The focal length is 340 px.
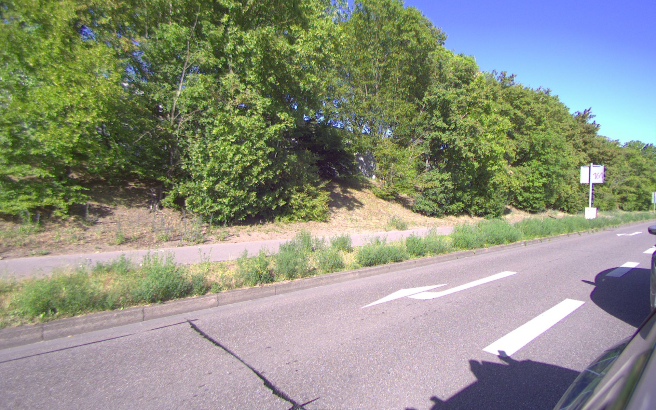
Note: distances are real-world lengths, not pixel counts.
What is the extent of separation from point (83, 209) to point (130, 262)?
461 centimetres

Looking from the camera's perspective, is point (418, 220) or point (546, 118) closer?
point (418, 220)

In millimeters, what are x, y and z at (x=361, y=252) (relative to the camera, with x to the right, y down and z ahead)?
(847, 1094, 7497)

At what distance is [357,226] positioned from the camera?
530 inches

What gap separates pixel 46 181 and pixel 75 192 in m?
0.74

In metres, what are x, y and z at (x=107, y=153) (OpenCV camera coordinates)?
(-5.73, -1.21, 8.99)

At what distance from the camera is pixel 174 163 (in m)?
10.6

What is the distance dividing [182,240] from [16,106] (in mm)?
4463

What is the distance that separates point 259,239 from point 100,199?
15.4ft

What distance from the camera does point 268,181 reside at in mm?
12030

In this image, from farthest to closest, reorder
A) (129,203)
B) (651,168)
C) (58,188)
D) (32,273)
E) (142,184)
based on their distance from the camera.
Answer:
(651,168) → (142,184) → (129,203) → (58,188) → (32,273)

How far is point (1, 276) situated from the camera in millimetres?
4752

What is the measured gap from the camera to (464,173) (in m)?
18.3

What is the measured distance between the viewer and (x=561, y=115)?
30.0 meters

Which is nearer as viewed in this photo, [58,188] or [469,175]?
[58,188]

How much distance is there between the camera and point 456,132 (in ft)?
53.4

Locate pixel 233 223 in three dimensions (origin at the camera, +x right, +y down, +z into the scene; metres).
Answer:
(-2.91, 0.70, 10.88)

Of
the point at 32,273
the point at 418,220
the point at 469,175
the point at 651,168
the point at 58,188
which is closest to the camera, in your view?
the point at 32,273

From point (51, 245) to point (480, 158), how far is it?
66.9 feet

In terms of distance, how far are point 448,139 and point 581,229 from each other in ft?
30.1

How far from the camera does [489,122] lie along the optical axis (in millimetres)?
17960

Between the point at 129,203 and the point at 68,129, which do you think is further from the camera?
the point at 129,203

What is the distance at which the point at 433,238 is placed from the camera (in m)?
10.1
